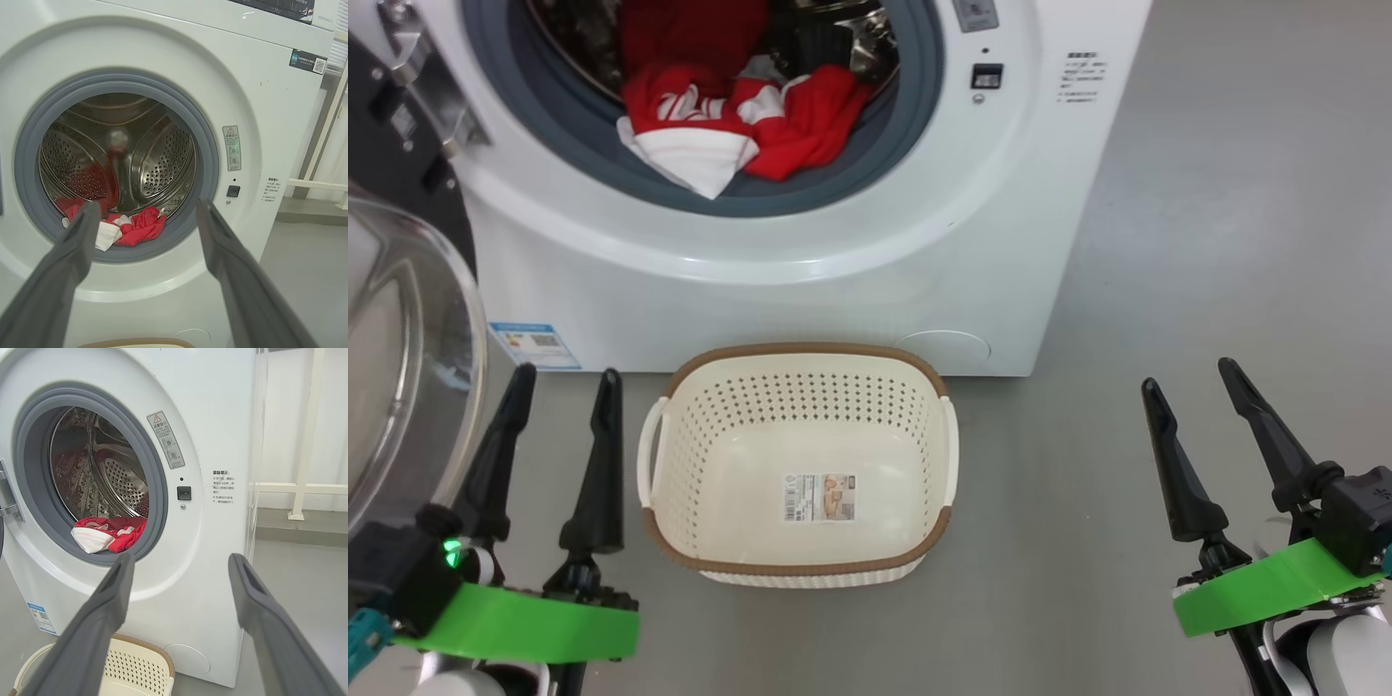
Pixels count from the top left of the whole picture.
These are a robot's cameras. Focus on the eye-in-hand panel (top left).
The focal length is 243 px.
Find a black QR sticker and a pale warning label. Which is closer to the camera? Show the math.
Black QR sticker: at (307, 63), depth ≈ 35.6 cm
Pale warning label: at (230, 148), depth ≈ 39.5 cm
Depths: 35.6 < 39.5
Closer to the camera: black QR sticker
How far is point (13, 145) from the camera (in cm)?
34.3
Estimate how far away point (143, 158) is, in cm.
73.6
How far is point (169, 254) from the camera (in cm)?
44.7
